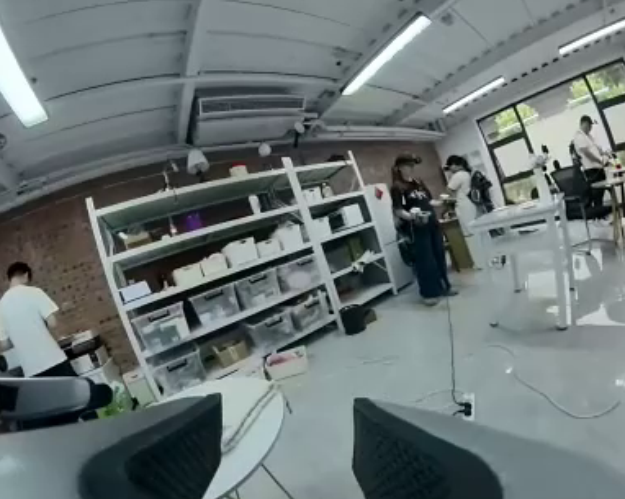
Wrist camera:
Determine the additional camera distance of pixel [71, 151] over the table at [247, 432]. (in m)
1.51

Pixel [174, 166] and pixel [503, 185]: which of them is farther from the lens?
pixel [503, 185]

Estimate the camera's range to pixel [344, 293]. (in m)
3.30

